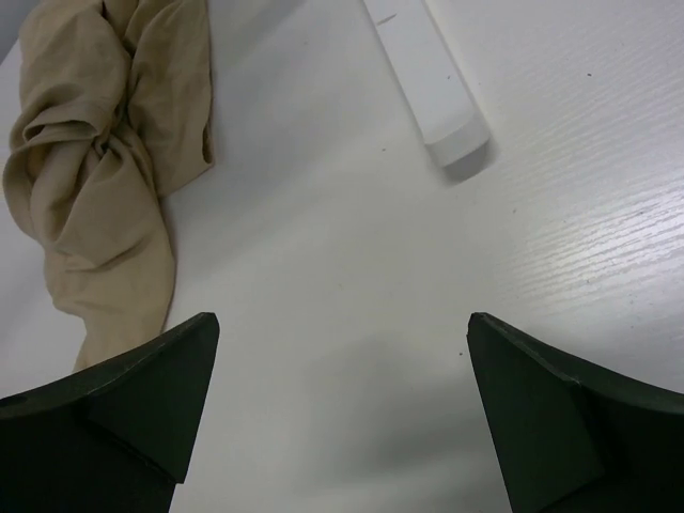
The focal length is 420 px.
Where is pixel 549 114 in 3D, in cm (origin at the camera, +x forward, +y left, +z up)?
(20.1, -9.6, 7.1)

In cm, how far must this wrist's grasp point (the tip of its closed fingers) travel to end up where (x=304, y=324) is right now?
12.4

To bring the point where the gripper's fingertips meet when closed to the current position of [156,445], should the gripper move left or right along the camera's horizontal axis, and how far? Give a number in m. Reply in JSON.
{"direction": "left", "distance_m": 0.044}

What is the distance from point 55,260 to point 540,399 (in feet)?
1.347

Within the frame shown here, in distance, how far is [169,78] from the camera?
0.360 metres

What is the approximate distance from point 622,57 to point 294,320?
22.2 cm

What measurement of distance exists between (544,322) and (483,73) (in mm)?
131

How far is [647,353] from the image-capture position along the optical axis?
172mm

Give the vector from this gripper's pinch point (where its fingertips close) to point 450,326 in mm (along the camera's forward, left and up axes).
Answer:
(68, -55, -12)

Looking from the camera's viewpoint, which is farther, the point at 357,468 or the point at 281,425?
the point at 281,425

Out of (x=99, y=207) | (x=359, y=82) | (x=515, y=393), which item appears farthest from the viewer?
(x=99, y=207)

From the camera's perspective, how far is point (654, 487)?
0.062 meters

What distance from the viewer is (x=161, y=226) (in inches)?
13.36

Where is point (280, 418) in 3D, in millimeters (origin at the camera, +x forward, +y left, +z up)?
(271, 45, -101)

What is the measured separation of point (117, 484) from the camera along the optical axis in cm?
8.4

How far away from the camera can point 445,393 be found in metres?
0.216

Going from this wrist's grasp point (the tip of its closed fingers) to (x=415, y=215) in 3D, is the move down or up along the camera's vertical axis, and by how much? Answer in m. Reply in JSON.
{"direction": "up", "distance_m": 0.047}

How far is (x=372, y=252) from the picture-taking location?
24.6 centimetres

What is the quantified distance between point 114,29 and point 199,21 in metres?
0.096

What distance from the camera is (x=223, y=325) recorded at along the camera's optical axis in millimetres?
307

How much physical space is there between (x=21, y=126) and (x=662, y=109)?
45.7 cm

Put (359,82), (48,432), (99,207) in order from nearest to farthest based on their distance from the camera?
(48,432)
(359,82)
(99,207)

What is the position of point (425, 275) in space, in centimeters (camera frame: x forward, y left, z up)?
(22.7, -4.1, -0.7)

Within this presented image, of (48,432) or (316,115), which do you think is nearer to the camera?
(48,432)

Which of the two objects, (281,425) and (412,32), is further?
(281,425)

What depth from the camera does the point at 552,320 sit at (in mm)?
192
